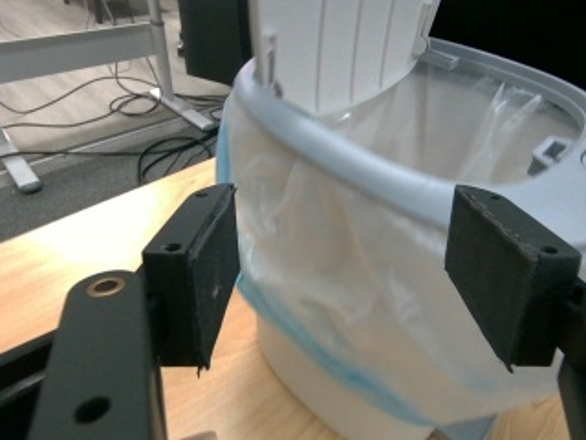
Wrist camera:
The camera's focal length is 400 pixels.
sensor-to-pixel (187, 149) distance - 1.7 m
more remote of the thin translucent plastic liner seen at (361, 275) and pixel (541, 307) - The thin translucent plastic liner seen at (361, 275)
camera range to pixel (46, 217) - 1.4 m
